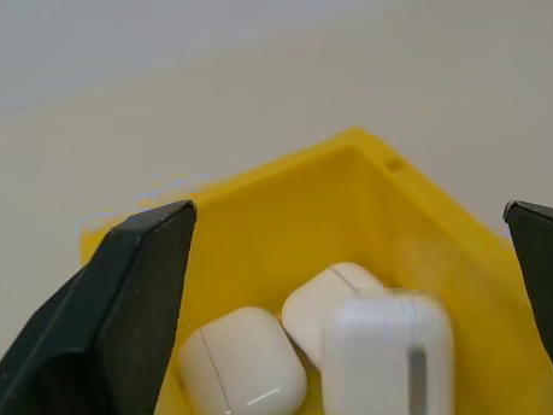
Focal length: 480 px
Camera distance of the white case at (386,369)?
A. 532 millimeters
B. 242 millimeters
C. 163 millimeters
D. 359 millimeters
C

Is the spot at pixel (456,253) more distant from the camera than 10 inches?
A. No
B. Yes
A

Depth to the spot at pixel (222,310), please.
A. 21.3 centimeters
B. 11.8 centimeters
A

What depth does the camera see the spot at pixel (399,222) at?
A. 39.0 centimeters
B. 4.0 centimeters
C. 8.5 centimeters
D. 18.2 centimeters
D

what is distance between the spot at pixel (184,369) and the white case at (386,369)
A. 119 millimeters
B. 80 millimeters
B

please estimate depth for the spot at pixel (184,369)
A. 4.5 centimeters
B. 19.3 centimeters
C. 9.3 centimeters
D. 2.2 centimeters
B

